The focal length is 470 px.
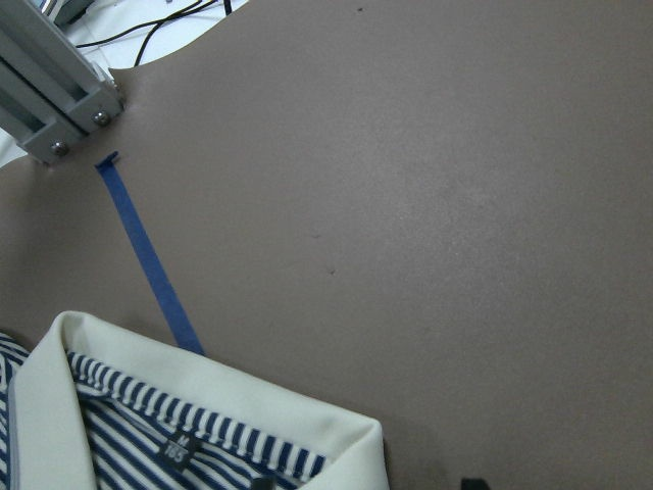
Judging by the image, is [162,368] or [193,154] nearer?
[162,368]

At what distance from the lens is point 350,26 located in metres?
0.29

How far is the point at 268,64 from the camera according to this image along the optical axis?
30.0 cm

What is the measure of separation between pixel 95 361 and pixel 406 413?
0.14m

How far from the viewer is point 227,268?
0.24 meters

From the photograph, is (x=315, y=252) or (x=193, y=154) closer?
(x=315, y=252)

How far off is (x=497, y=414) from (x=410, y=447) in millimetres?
34

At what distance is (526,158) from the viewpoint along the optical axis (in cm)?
21.6

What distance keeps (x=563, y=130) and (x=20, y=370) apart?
283 millimetres

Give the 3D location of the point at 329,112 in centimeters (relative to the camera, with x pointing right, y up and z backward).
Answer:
(0.1, 7.4, -26.6)

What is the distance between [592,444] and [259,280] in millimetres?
150

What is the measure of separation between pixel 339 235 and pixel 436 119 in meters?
0.08

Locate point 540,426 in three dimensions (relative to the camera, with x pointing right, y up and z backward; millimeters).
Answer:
(75, -64, -166)

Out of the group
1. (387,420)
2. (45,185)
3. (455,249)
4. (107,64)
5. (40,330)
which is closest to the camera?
(387,420)

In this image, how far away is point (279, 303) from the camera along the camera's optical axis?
8.66 inches

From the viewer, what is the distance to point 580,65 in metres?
0.23

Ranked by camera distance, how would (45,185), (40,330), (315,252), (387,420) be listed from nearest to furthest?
1. (387,420)
2. (315,252)
3. (40,330)
4. (45,185)

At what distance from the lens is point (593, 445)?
0.16 metres

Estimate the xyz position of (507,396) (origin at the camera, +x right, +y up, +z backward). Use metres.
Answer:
(0.066, -0.056, -0.174)

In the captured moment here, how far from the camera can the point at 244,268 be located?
0.23 m

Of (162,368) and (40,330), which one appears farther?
(40,330)

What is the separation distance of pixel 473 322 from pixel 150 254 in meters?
0.17

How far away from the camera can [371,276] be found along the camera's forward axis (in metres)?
0.21
